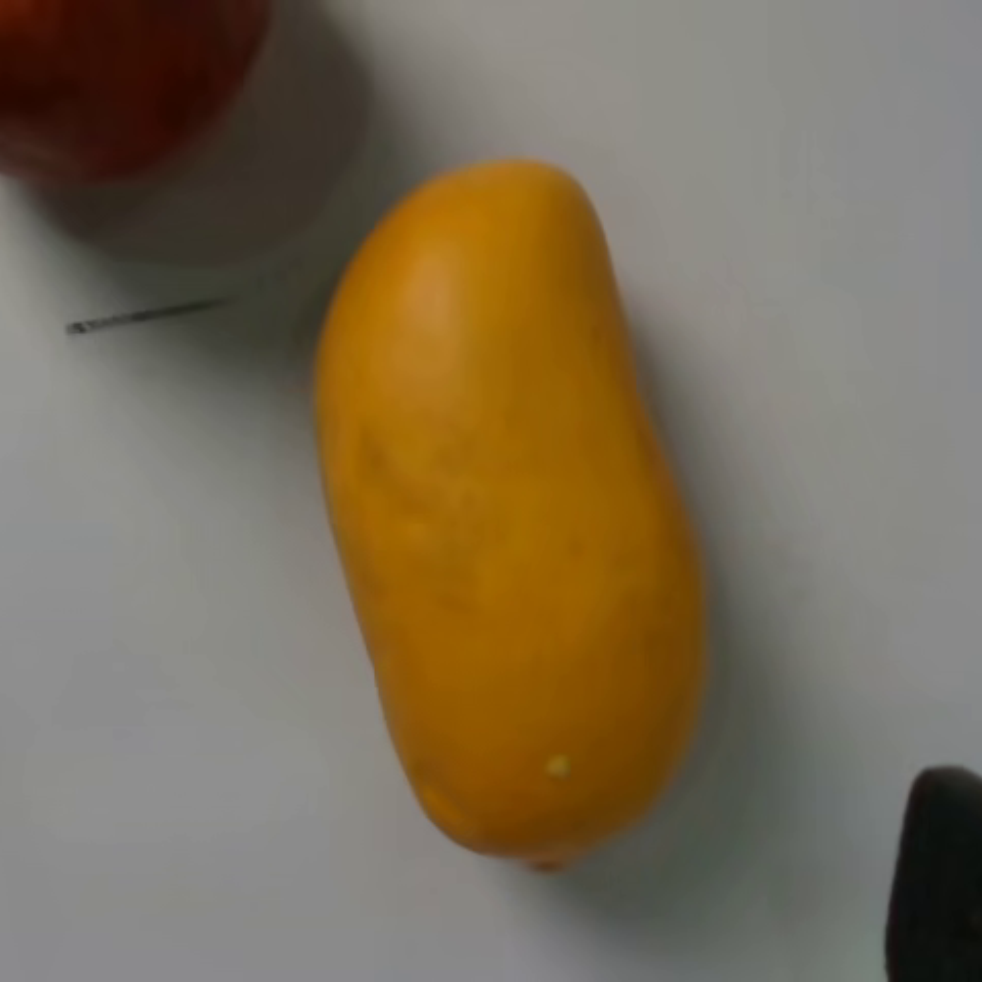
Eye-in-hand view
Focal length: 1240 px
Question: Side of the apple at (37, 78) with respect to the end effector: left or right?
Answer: left

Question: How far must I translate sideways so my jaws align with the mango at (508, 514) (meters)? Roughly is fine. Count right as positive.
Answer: 0.02

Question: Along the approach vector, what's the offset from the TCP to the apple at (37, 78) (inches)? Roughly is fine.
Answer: 4

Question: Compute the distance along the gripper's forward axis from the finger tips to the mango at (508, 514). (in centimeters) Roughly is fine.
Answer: 9

